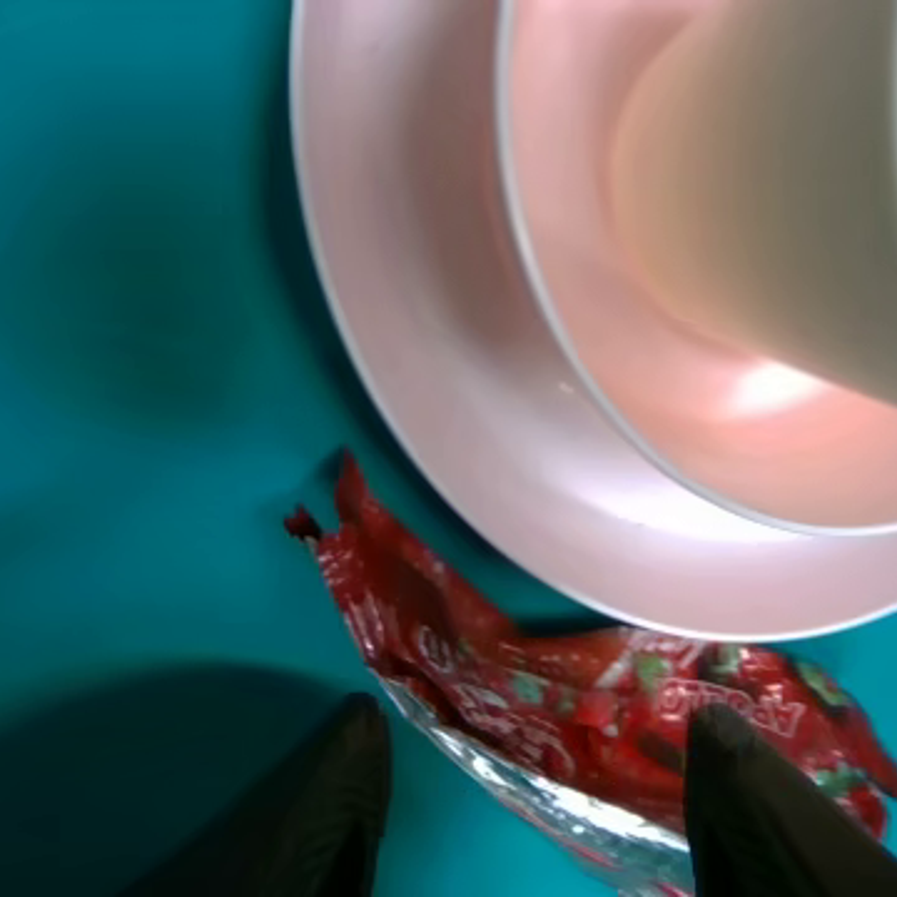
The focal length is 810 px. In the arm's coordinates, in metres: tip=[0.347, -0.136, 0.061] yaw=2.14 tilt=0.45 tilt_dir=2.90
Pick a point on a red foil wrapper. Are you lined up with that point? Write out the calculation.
Red foil wrapper: pixel (551, 711)
Spot straight below the gripper: (454, 624)
Offset right in the picture ≈ 0.016 m
Offset up in the picture ≈ -0.017 m
Picture right, in the arm's axes = (cos(yaw), sin(yaw)) = (cos(2.14), sin(2.14)) = (-0.539, 0.842)
Picture up, in the arm's axes = (-sin(yaw), cos(yaw)) = (-0.842, -0.539)
Move = offset right × picture right + offset up × picture up = 0.016 × (-0.539, 0.842) + (-0.017) × (-0.842, -0.539) = (0.006, 0.023) m
Target = tip + move = (0.347, -0.136) + (0.006, 0.023) = (0.353, -0.113) m
Length of the move = √(0.006² + 0.023²) = 0.024 m
Lined up (within 0.02 m)? 0.024 ≥ 0.02, so no
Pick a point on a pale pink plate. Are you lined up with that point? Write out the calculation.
Pale pink plate: pixel (691, 571)
Spot straight below the gripper: (454, 624)
Offset right in the picture ≈ 0.050 m
Offset up in the picture ≈ 0.000 m
Picture right, in the arm's axes = (cos(yaw), sin(yaw)) = (cos(2.14), sin(2.14)) = (-0.539, 0.842)
Picture up, in the arm's axes = (-sin(yaw), cos(yaw)) = (-0.842, -0.539)
Move = offset right × picture right + offset up × picture up = 0.050 × (-0.539, 0.842) + 0.000 × (-0.842, -0.539) = (-0.027, 0.042) m
Target = tip + move = (0.347, -0.136) + (-0.027, 0.042) = (0.320, -0.094) m
Length of the move = √((-0.027)² + 0.042²) = 0.050 m
Lined up (within 0.02 m)? 0.050 ≥ 0.02, so no
